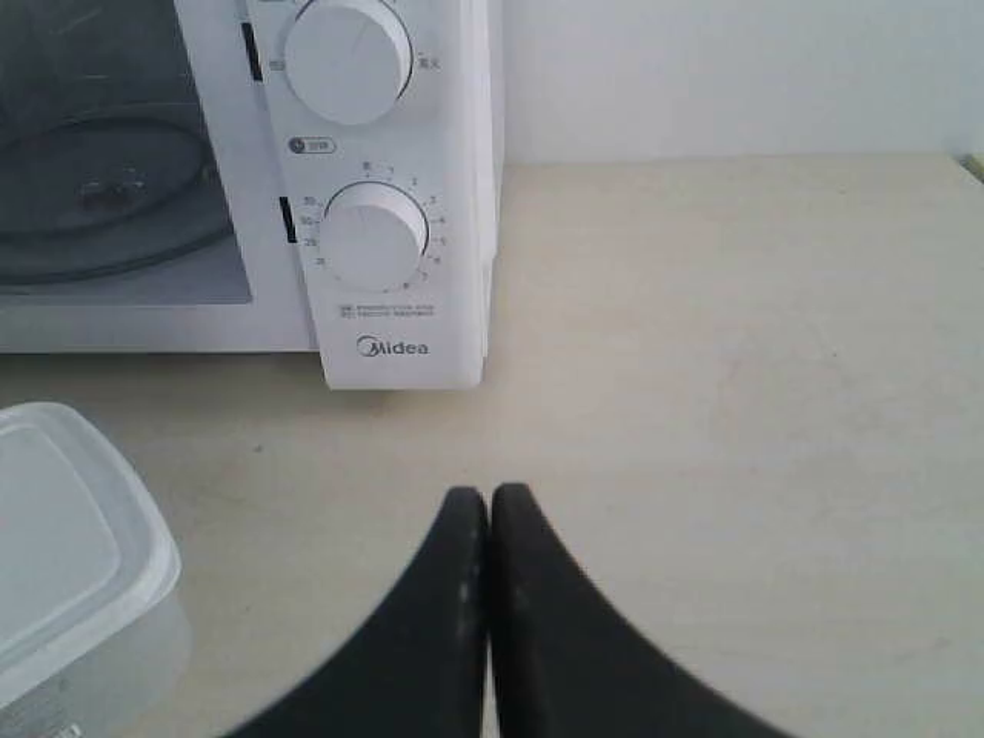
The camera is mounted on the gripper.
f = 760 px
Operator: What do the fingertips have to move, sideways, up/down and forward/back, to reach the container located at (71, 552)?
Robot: 14.2 centimetres to the left, 9.0 centimetres down and 12.2 centimetres forward
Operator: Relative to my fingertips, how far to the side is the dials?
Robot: 4.7 centimetres to the left
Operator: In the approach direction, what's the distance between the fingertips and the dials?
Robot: About 22.1 centimetres
